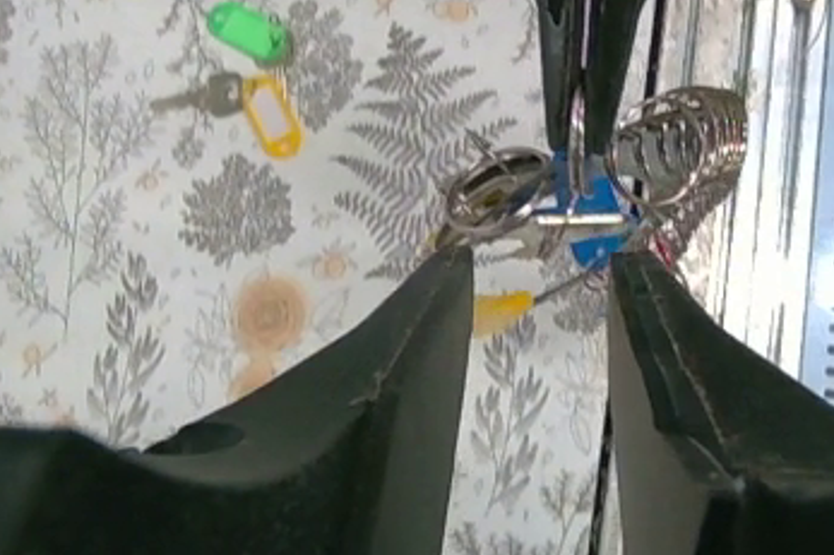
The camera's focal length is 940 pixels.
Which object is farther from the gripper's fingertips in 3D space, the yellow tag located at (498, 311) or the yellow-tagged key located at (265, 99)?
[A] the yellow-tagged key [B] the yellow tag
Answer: A
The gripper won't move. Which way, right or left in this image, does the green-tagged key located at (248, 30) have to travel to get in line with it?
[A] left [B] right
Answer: B
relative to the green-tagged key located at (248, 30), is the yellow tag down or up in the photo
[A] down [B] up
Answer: A
